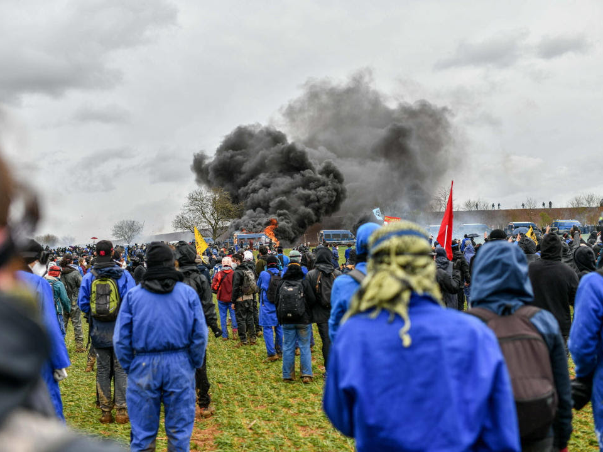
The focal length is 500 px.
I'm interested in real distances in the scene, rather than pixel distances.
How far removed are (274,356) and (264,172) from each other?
57.8 meters

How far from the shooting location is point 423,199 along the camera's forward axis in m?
74.8

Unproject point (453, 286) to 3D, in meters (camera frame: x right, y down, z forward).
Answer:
(2.69, 1.07, 8.76)

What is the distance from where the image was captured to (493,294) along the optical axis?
114 inches

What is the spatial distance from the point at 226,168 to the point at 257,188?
9.14 meters

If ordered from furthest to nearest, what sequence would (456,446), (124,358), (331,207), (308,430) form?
(331,207) → (308,430) → (124,358) → (456,446)

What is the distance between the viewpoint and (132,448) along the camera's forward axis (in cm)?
438

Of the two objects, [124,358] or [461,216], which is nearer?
[124,358]

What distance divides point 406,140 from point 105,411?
2904 inches

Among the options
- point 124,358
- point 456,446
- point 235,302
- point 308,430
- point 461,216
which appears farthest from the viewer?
point 461,216

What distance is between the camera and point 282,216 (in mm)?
57560

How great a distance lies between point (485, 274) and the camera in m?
2.92

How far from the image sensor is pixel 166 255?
4.72 m

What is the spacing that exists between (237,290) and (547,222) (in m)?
70.0

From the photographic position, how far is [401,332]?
206 centimetres

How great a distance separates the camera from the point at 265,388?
27.7ft

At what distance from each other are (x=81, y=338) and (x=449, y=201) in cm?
953

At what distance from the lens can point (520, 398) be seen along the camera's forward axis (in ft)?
8.70

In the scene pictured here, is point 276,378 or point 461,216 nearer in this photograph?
point 276,378

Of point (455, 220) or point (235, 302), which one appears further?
point (455, 220)

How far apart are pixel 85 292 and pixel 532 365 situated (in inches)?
226

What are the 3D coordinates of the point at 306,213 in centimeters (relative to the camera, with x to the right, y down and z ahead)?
(65, -156, 6000)

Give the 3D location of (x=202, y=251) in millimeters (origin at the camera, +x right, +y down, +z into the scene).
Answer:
(-3391, 871, 17056)
